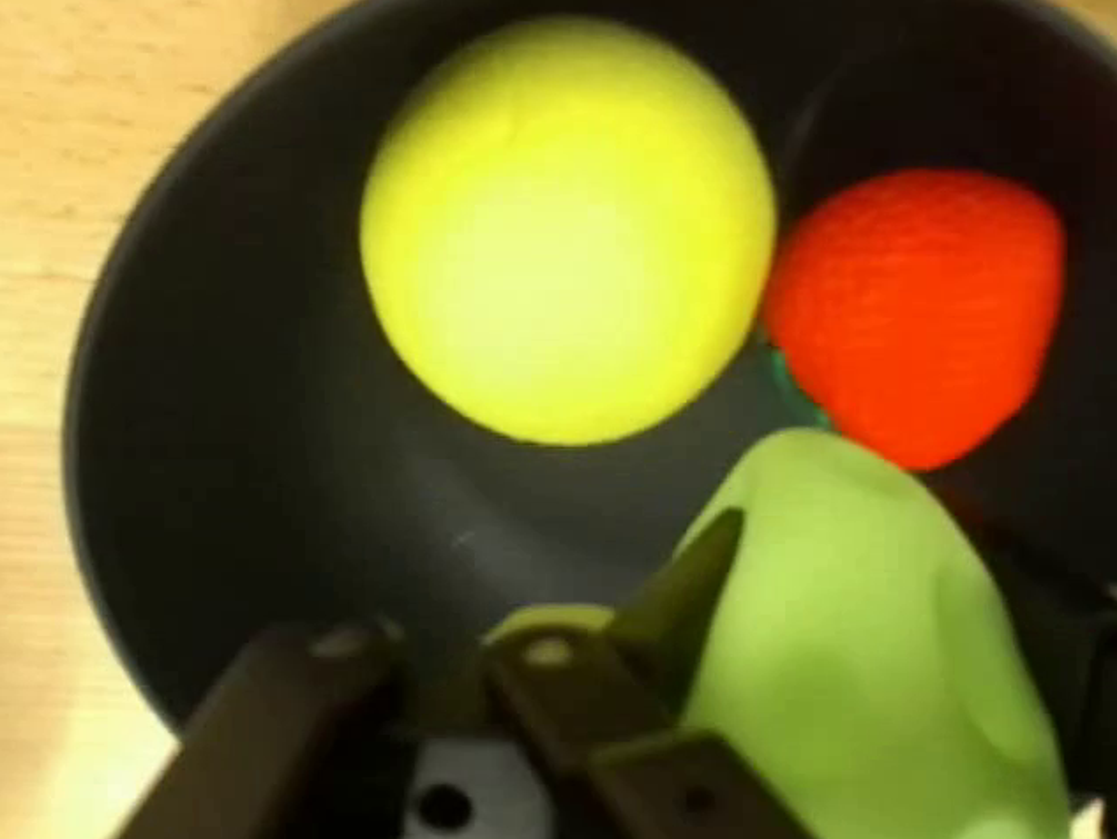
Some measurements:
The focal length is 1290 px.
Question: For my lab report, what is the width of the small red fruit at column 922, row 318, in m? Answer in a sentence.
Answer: In reality, the small red fruit at column 922, row 318 is 0.044 m wide.

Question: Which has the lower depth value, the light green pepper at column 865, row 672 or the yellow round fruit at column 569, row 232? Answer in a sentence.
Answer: Comparing how far the light green pepper at column 865, row 672 and the yellow round fruit at column 569, row 232 are from the camera, the nearer is the light green pepper.

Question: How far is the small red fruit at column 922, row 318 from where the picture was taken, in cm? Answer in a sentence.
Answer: From the viewpoint of this photo, the small red fruit at column 922, row 318 is 19.0 cm away.

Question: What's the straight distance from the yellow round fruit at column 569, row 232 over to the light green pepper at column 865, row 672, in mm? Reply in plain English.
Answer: Straight-line distance, the yellow round fruit at column 569, row 232 to the light green pepper at column 865, row 672: 74 mm.

